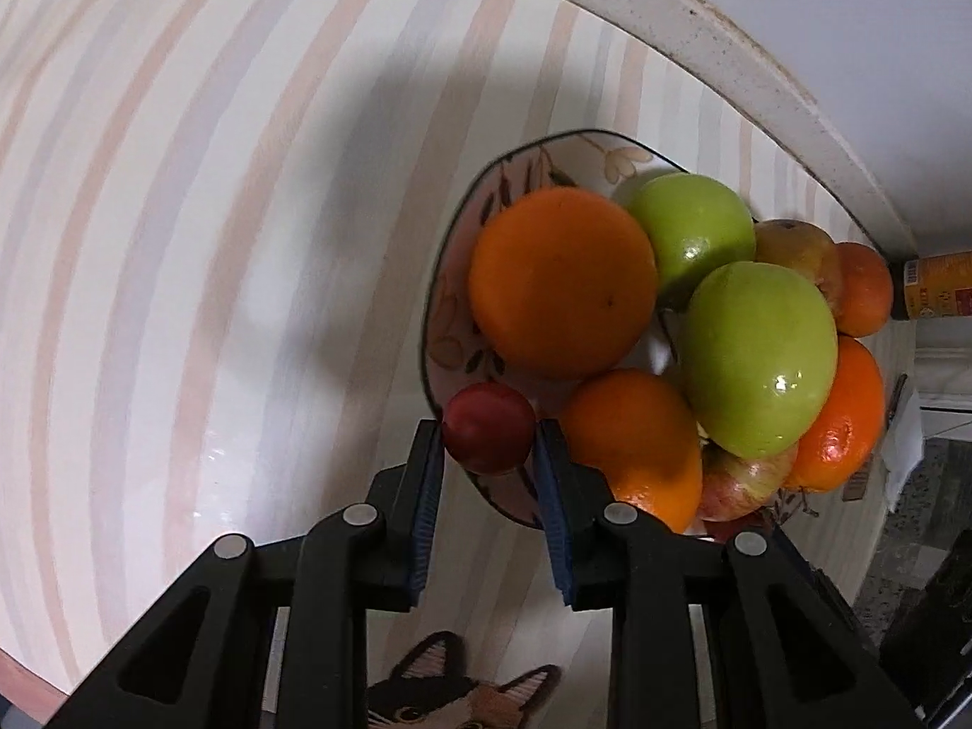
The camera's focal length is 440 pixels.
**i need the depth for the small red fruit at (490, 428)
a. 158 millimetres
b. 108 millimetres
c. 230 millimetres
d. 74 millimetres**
b

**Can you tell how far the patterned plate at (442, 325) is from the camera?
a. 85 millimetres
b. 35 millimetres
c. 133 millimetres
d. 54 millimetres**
c

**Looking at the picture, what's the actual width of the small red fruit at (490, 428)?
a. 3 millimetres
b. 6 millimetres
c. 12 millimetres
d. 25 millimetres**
d

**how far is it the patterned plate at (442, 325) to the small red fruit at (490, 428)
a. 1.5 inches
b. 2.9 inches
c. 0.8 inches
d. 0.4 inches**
a

